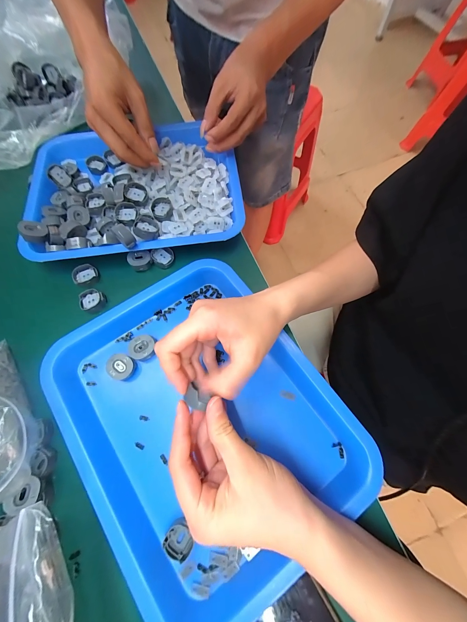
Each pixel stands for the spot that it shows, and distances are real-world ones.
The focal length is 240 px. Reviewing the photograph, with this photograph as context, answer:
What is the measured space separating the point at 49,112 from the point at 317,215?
3.826ft

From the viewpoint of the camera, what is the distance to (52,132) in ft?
1.300

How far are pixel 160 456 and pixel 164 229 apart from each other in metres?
0.258

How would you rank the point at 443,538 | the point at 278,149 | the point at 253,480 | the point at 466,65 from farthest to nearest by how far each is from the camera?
the point at 466,65
the point at 443,538
the point at 278,149
the point at 253,480

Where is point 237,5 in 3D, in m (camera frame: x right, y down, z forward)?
(0.006, -0.499, 0.392)

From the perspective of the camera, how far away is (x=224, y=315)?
0.622ft

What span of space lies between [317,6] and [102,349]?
19.99 inches

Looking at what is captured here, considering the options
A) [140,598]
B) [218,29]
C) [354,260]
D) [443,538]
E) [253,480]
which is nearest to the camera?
[253,480]

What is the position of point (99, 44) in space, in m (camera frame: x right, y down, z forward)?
(-0.148, -0.294, 0.265)

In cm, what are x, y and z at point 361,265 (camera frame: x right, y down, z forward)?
(15.1, -5.4, 28.3)

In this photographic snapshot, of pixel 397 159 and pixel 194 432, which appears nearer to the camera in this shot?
pixel 194 432

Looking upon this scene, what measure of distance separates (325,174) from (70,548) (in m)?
1.712

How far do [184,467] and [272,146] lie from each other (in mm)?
659

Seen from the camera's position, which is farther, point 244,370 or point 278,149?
point 278,149

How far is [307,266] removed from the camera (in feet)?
3.655

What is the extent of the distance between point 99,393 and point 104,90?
1.095 feet

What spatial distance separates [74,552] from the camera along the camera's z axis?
0.701 ft

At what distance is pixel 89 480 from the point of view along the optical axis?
8.20 inches

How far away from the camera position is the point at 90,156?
0.375 meters

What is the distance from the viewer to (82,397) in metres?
0.250

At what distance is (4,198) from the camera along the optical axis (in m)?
0.403

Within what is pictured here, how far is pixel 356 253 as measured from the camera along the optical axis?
290 mm

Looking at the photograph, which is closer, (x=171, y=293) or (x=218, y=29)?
(x=171, y=293)
